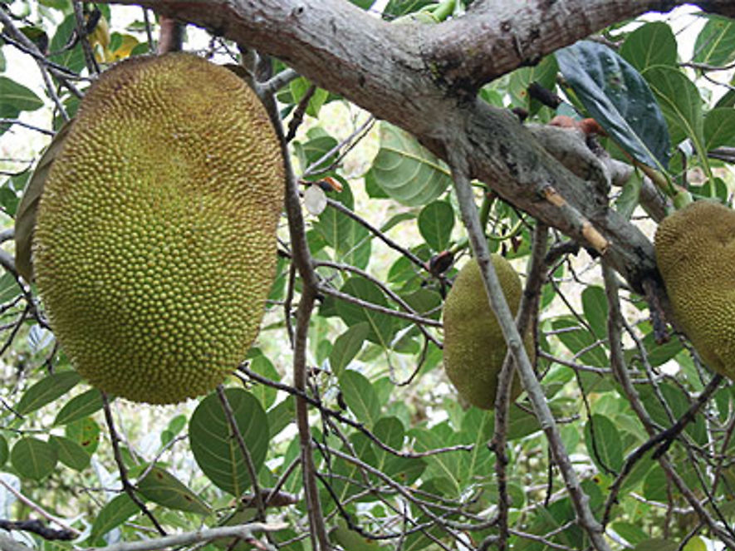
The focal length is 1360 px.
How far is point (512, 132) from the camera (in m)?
1.500
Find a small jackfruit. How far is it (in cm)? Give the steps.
Pixel: (159, 228)
Opposite edges: (139, 400), (182, 53)
Apparent span = √((182 − 139)² + (400 − 53)²) = 350 px
True span ≈ 33.4 cm
Depth = focal length × true span / apparent span = 1360 × 33.4 / 350 = 129.8 cm
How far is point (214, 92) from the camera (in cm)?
138.0
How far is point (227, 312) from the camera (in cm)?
129.7
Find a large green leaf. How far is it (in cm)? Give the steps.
Pixel: (616, 100)
Opposite edges: (571, 46), (668, 162)
Apparent span = √((668 − 571)² + (162 − 46)²) = 151 px
True span ≈ 19.1 cm
Depth = focal length × true span / apparent span = 1360 × 19.1 / 151 = 172.0 cm
